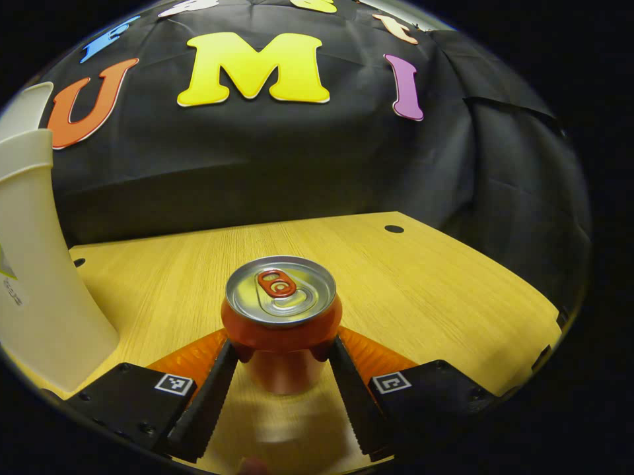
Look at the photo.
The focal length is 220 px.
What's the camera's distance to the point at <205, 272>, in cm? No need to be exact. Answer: 32 centimetres
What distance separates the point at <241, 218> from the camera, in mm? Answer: 504 millimetres
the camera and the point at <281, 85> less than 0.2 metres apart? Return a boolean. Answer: False
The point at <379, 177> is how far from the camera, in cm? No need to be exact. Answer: 57 centimetres
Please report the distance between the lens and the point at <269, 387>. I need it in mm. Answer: 112 millimetres
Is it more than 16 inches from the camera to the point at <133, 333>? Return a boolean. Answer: False
